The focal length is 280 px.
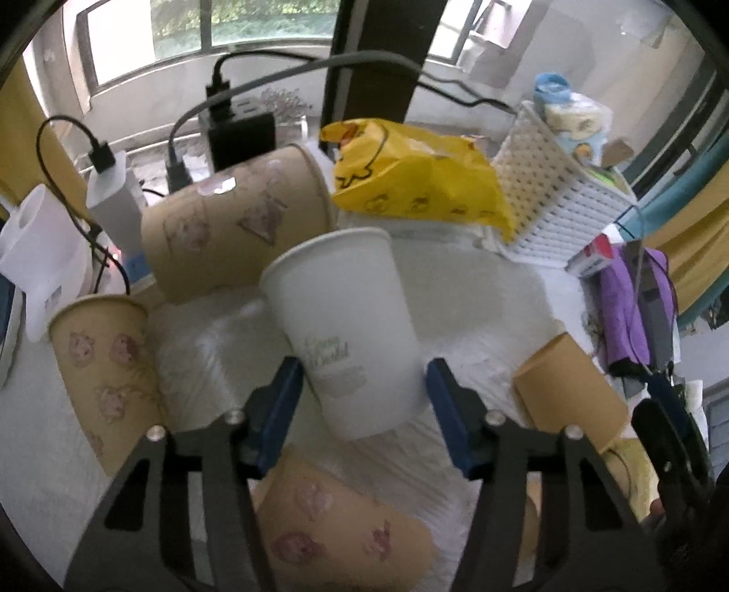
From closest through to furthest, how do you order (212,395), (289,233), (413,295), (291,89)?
1. (289,233)
2. (212,395)
3. (413,295)
4. (291,89)

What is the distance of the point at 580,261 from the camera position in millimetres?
215

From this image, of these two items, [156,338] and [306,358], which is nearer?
[306,358]

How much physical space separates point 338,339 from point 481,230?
168 mm

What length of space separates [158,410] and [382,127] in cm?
21.3

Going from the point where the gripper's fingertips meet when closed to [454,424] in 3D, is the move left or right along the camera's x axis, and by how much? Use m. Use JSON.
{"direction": "right", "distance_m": 0.030}

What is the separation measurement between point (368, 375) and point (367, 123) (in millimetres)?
159

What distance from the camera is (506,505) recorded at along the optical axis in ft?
0.142

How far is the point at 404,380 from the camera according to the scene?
0.349 ft

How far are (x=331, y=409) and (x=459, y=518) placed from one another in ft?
0.416

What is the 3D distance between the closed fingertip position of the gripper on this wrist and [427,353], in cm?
6.3

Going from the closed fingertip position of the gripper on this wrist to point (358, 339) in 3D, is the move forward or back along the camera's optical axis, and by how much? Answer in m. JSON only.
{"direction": "back", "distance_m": 0.027}

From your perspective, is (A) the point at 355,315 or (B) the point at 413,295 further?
(B) the point at 413,295

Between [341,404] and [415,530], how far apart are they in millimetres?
73

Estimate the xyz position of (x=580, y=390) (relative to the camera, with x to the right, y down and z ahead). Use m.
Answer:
(0.131, 0.057, 0.122)

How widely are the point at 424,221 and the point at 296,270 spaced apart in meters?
0.119

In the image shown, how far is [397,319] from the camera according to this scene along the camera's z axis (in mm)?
111

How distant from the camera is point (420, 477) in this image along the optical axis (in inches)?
5.55

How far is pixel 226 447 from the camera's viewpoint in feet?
0.204

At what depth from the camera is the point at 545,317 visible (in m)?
0.206

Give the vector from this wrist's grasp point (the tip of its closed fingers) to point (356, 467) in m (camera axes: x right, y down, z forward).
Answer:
(-0.003, 0.065, 0.008)

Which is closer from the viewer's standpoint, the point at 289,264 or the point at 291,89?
the point at 289,264

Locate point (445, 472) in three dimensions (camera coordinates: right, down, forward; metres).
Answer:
(0.052, 0.111, 0.144)

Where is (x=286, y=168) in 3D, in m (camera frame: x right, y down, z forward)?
(-0.034, -0.057, 0.112)

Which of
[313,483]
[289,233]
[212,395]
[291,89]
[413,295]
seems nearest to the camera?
[313,483]

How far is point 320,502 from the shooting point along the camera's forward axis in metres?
0.084

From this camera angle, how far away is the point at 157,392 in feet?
0.364
